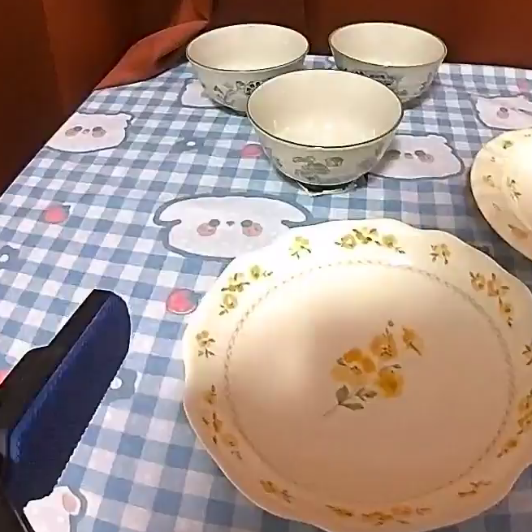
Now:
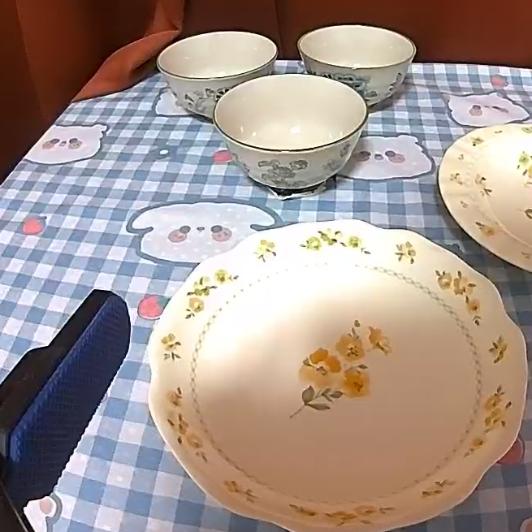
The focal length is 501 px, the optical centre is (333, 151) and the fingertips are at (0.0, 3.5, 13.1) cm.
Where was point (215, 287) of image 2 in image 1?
[249, 283]
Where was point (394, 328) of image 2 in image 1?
[427, 329]
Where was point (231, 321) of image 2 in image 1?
[264, 318]
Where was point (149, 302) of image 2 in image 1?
[178, 297]
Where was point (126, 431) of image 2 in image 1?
[154, 429]
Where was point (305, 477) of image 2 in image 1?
[340, 476]
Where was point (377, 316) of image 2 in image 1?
[410, 316]
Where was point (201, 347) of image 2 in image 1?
[234, 344]
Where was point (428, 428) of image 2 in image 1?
[461, 429]
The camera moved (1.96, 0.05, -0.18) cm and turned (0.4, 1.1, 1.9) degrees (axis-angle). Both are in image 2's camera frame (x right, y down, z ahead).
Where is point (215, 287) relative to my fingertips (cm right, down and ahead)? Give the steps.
Same point in image 1: (249, 283)
Lens distortion: too large to triangulate
Depth ≈ 30.8 cm
Right of the camera ≈ -7.6 cm
Down from the camera ≈ 8.7 cm
From the fingertips = (right, down, depth) - fingertips = (-7.6, 8.7, 30.8) - (0.0, 3.5, 13.1) = (-7.6, 5.2, 17.7) cm
Is that point where the fingertips would close? no
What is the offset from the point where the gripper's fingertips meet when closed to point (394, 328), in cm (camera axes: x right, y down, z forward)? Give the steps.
Same point in image 1: (427, 329)
Lens distortion: too large to triangulate
Depth ≈ 30.6 cm
Right of the camera ≈ 3.9 cm
Down from the camera ≈ 11.3 cm
From the fingertips = (right, down, depth) - fingertips = (3.9, 11.3, 30.6) - (0.0, 3.5, 13.1) = (3.9, 7.8, 17.5) cm
Is that point where the fingertips would close? no
